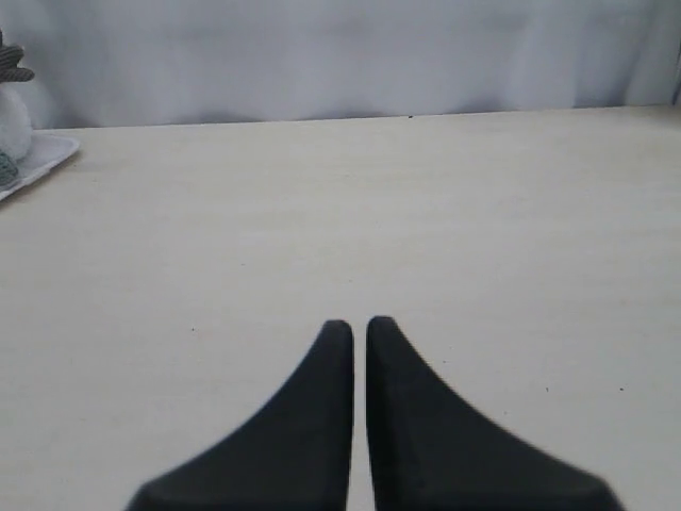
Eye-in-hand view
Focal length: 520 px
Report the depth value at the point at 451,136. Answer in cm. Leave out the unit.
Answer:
61.2
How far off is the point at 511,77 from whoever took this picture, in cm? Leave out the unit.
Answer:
65.3
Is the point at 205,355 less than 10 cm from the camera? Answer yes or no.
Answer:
no
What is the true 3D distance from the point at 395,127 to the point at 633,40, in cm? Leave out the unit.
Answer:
30.1
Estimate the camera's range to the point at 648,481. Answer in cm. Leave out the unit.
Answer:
26.0
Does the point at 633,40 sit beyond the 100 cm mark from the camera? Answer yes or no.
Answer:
no
